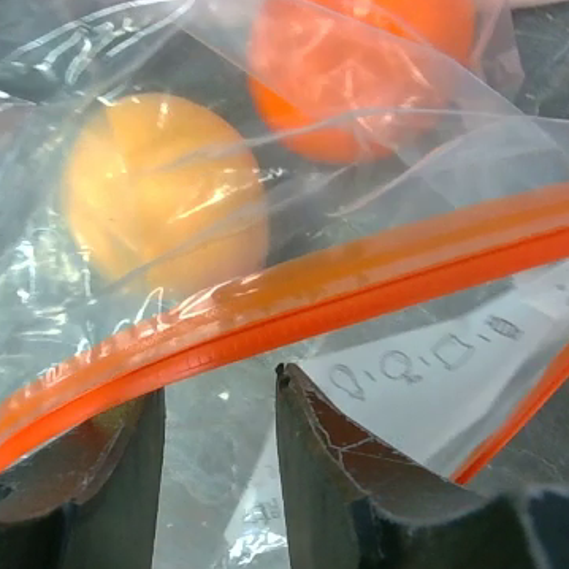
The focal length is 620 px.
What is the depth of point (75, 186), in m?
0.25
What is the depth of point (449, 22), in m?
0.22
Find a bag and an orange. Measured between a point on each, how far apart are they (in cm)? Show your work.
Bag: at (217, 173), depth ≈ 23.4 cm
Orange: at (327, 65), depth ≈ 22.8 cm
Offset in the image plane ≈ 5.6 cm
Depth offset = 23.4 - 22.8 = 0.6 cm
Straight-line distance = √(offset in the image plane² + depth offset²) = √(5.6² + 0.6²) = 5.6 cm
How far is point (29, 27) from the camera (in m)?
0.24
